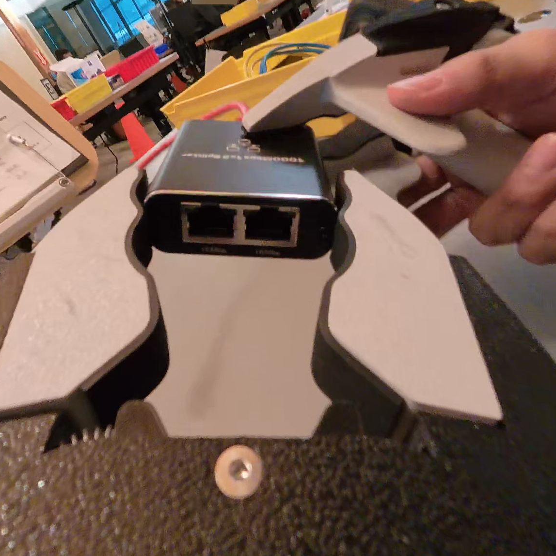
Find the distance between the black switch located at [240, 192] and the camera.
A: 10.6 centimetres
B: 5.2 centimetres
A

Identify whichever of the point at [544, 203] and the point at [52, 382] lies farther from the camera.
A: the point at [52, 382]
B: the point at [544, 203]
B

Is it the point at [267, 541] or the point at [63, 303] that's closer to the camera?
A: the point at [63, 303]
B: the point at [267, 541]
B

Depth-wise, which is further back, the point at [148, 48] or the point at [118, 281]?
A: the point at [148, 48]
B: the point at [118, 281]
A

